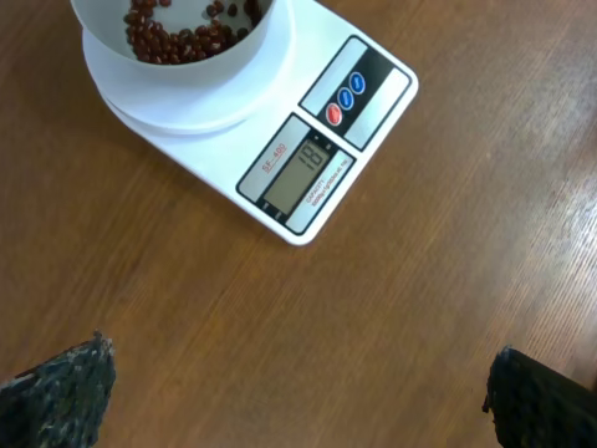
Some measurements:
Give me the depth of the spot at (x=524, y=158).
[1] 297 mm [2] 525 mm [3] 928 mm [4] 168 mm
[1] 297 mm
Does the spot at (x=271, y=77) sit beyond the 400 mm mark from the camera?
[1] Yes [2] No
[2] No
I want the one farther from the camera, the spot at (x=212, y=424) or the spot at (x=107, y=396).
[1] the spot at (x=107, y=396) [2] the spot at (x=212, y=424)
[2] the spot at (x=212, y=424)
Work out whether the spot at (x=87, y=102) or the spot at (x=143, y=57) is the more distant one.
[1] the spot at (x=143, y=57) [2] the spot at (x=87, y=102)
[2] the spot at (x=87, y=102)
How far away from the viewer does the spot at (x=537, y=254) sit?
[1] 1368 mm [2] 131 mm [3] 625 mm [4] 286 mm
[4] 286 mm
